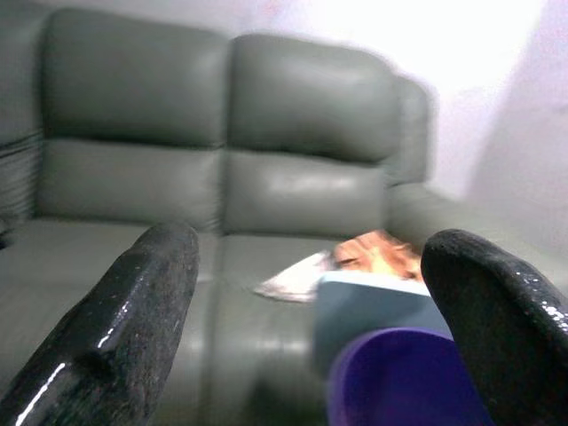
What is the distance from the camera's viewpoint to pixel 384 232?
1.050 m

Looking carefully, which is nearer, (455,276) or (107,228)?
(455,276)

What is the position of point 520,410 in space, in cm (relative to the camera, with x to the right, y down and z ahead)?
(4.2, 3.6, 6.4)

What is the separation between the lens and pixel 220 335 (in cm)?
65.9

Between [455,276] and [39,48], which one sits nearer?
[455,276]

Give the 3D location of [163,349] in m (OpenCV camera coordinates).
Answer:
(-0.026, 0.028, 0.074)

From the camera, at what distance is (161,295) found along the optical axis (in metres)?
0.071

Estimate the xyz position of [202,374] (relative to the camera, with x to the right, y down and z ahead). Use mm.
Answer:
(-148, 282, 621)

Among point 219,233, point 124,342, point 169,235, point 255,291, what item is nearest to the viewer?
point 124,342

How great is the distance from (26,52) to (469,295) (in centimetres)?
110.5

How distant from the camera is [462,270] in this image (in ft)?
0.267

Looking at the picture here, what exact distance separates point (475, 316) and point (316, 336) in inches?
19.96

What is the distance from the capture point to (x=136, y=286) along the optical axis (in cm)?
6.5

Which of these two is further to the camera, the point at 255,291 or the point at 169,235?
the point at 255,291

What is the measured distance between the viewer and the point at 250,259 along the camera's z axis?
2.872 feet

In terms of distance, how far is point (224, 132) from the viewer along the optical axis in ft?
3.207

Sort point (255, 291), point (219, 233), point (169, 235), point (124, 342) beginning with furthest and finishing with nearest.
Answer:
point (219, 233)
point (255, 291)
point (169, 235)
point (124, 342)

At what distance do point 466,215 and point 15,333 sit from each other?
1.000 m

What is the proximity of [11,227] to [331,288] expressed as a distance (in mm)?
783

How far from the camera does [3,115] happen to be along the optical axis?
858 mm

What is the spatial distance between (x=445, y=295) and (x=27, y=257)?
931mm

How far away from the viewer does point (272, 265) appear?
0.864 metres

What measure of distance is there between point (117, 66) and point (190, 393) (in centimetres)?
76.6
